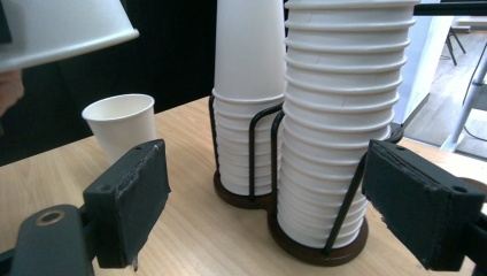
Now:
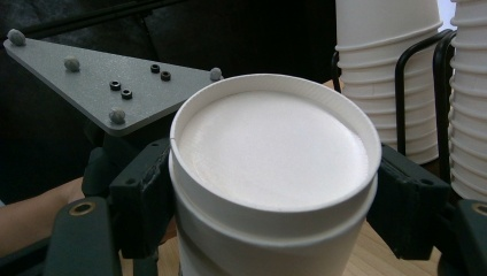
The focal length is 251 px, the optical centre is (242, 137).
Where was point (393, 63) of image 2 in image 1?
[249, 119]
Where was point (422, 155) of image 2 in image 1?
[265, 187]
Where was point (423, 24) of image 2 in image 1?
[272, 94]
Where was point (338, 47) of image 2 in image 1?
[214, 93]
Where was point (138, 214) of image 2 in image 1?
on the gripper
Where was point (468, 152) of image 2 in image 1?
[283, 196]
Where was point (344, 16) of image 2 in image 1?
[219, 70]
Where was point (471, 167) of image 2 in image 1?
[284, 206]
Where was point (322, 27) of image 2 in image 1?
hidden
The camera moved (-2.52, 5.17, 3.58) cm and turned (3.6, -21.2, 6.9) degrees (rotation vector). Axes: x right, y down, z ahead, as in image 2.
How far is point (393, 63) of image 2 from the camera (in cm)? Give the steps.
Same point in image 1: (249, 119)
Lens distortion: small
Corrected for the turn = (249, 119) rotated by (-3.6, 21.2, -6.9) degrees = (346, 127)
Parallax in y = 127 − 63 = 64 px
Pixels from centre = 127 − 137 = -10 px
Depth = (focal length × move down − pixels from centre × move ahead) ÷ parallax = (251 × 5.17 − (-10) × 3.58) ÷ 64 = (1297.67 − (-35.8)) ÷ 64 = 1333.47 ÷ 64 = 20.8 cm
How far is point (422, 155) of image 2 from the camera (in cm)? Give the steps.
Same point in image 1: (265, 187)
Lens distortion: small
Corrected for the turn = (265, 187) rotated by (-3.6, 21.2, -6.9) degrees = (376, 201)
Parallax in x = 376 − 422 = -46 px
Pixels from centre = 376 − 242 = 134 px
Depth = (focal length × move right − pixels from centre × move ahead) ÷ parallax = (251 × (-2.52) − 134 × 3.58) ÷ (-46) = (-632.52 − 479.72) ÷ (-46) = -1112.24 ÷ (-46) = 24.2 cm
